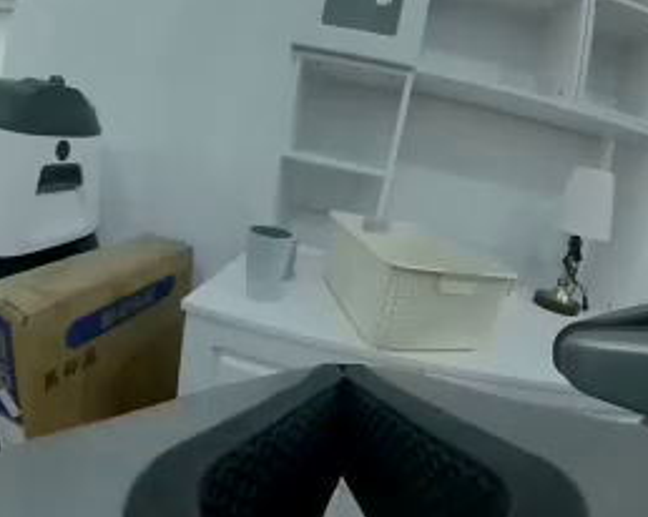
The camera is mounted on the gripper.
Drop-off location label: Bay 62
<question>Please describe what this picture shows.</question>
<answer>The picture shows an indoor scene viewed past a dark gripper, with a white cabinet holding a mug, a cream-coloured basket and a lamp, beside a cardboard box and a white and dark appliance-like object.</answer>
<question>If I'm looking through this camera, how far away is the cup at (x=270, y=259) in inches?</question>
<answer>25</answer>
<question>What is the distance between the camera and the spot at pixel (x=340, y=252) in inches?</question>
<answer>29</answer>
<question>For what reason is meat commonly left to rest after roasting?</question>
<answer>Resting allows the meat to retain more of its juices when it is carved.</answer>
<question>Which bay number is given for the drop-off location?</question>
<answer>The drop-off location is bay 62.</answer>
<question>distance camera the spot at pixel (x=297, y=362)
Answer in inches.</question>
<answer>24</answer>
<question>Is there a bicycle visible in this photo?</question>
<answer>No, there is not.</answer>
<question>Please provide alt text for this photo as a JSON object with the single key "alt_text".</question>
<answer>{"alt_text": "A robot gripper in front of a white cabinet with a mug, a lidded basket and a table lamp, with a cardboard box to the left."}</answer>
